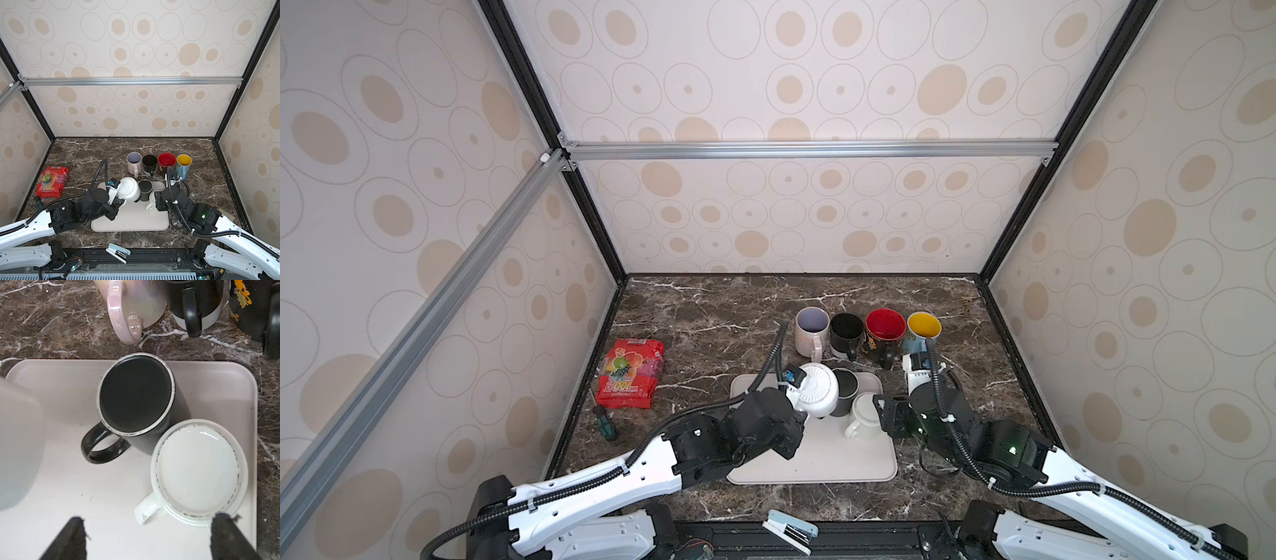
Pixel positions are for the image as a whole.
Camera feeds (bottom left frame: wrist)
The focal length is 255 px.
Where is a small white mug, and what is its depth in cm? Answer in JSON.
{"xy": [197, 469], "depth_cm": 21.2}
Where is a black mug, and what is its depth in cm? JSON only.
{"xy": [136, 394], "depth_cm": 23.9}
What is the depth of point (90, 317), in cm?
43.6
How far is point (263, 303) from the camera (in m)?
0.265
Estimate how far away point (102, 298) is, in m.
0.445
